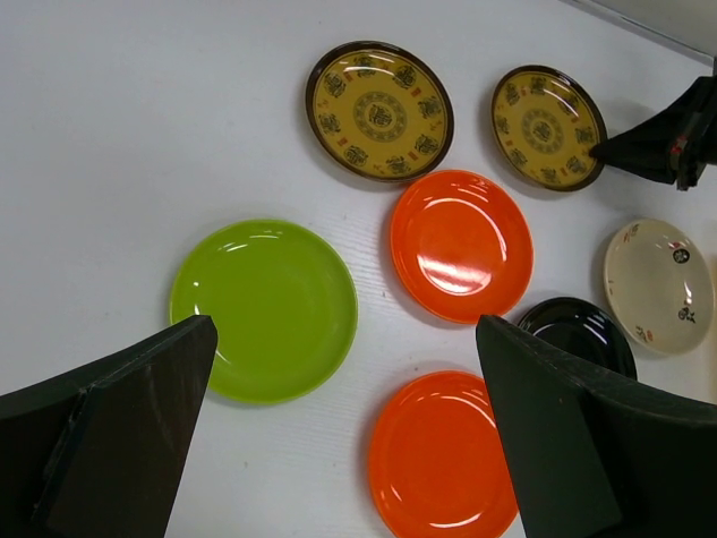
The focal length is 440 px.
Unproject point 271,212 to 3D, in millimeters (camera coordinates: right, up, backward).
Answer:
(-77, 50, -393)

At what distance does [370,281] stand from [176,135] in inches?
8.40

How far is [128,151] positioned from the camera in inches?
14.68

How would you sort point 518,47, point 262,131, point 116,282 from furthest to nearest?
point 518,47 → point 262,131 → point 116,282

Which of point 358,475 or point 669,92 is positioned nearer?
point 358,475

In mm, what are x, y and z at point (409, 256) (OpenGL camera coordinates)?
(47, 11, -412)

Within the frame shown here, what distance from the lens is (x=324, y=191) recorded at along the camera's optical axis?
0.41m

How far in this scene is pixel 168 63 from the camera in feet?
1.31

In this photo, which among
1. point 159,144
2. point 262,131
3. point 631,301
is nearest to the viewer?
point 159,144

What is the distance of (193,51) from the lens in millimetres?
407

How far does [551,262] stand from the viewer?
1.509 ft

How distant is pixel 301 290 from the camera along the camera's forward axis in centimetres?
37.8

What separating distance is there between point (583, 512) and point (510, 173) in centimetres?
43.4

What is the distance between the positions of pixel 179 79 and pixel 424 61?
0.25 metres

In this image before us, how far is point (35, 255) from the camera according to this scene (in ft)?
1.11

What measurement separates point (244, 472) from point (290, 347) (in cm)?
10.3

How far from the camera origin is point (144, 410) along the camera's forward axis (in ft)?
0.34

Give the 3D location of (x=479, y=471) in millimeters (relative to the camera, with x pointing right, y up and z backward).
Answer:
(107, -178, -384)

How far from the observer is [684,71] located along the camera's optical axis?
0.58 m

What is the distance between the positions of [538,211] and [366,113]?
8.19 inches

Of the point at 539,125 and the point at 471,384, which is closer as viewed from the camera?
the point at 471,384

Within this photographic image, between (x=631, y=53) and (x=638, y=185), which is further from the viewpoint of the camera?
(x=631, y=53)

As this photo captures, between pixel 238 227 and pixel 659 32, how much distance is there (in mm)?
619
